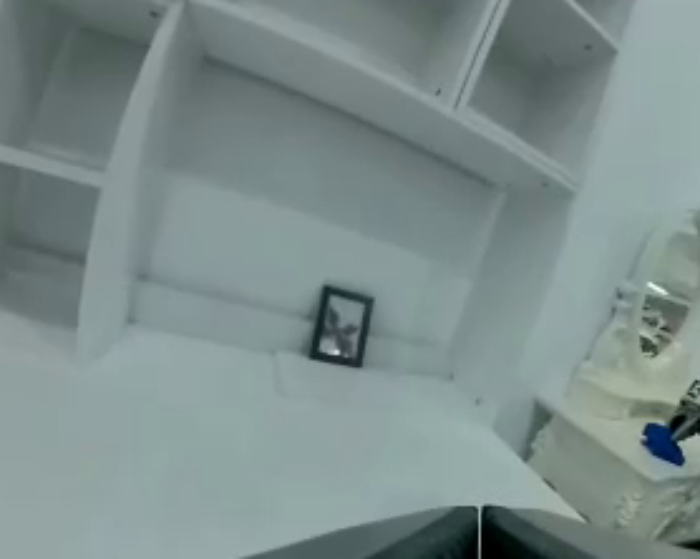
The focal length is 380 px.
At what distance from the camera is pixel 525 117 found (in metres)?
0.860

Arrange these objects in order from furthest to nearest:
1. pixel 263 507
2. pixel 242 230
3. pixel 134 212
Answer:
1. pixel 242 230
2. pixel 134 212
3. pixel 263 507

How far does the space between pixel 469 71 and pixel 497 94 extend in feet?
1.072

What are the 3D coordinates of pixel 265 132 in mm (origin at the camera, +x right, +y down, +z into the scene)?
(-176, -292, 785)

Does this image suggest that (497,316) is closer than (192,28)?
No

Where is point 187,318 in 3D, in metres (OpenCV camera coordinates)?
(-0.332, 0.074, 0.801)

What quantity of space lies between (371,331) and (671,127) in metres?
1.237

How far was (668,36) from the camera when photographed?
0.903 meters

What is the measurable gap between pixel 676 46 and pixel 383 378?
1.485 metres

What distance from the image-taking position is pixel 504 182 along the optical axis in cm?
83.3

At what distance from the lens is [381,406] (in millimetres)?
713

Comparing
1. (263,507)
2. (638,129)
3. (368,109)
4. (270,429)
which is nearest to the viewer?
(263,507)

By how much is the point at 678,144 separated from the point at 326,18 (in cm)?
122.6

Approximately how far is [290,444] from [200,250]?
0.451 m

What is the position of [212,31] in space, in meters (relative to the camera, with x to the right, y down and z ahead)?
(-0.238, -0.391, 0.589)

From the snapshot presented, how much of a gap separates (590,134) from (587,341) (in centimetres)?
74.5

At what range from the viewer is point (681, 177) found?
1.037 meters

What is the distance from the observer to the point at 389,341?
90.2 centimetres

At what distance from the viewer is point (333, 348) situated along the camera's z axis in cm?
84.5

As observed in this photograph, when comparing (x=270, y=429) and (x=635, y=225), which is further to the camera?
(x=635, y=225)

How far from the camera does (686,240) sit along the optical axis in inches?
44.76

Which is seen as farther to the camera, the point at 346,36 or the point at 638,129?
the point at 638,129

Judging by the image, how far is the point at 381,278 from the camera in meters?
0.888
